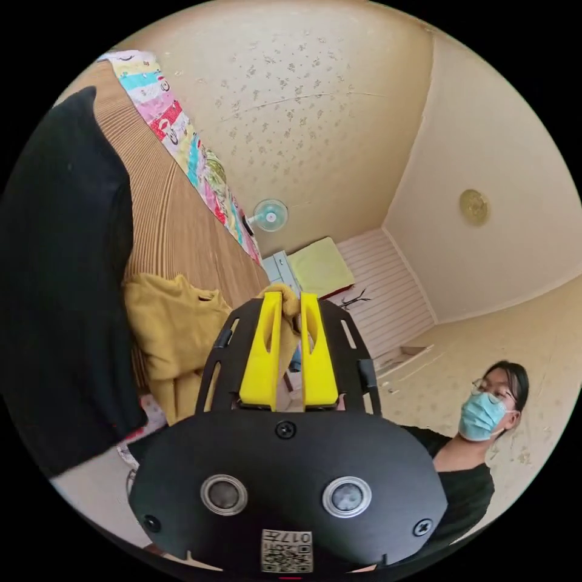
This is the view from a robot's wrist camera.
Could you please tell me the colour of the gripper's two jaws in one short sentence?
The gripper's two jaws are yellow.
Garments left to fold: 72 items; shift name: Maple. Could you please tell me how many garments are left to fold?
72 items
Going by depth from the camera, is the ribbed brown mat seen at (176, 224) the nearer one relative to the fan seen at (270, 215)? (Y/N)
Y.
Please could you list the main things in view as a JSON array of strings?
["gripper", "black cloth", "mustard-coloured garment", "ribbed brown mat", "multicoloured patterned fabric", "fan", "ceiling light", "person wearing a face mask", "QR code label"]
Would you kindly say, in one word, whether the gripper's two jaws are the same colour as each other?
Yes
